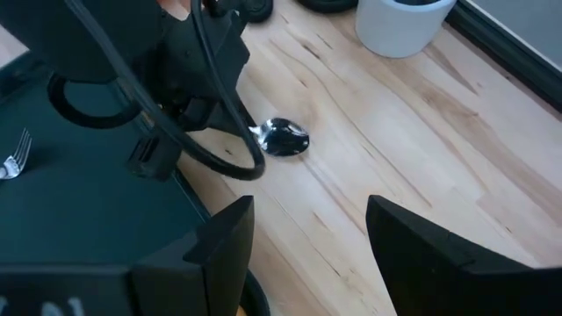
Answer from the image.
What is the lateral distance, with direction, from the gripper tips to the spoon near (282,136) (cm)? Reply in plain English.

Looks like 1.1 centimetres left.

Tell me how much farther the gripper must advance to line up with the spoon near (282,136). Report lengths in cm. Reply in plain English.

About 20.4 centimetres.

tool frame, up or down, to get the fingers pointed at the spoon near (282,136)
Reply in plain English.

It's down.

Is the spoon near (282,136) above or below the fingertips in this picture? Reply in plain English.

The spoon near (282,136) appears above the fingertips in the picture.

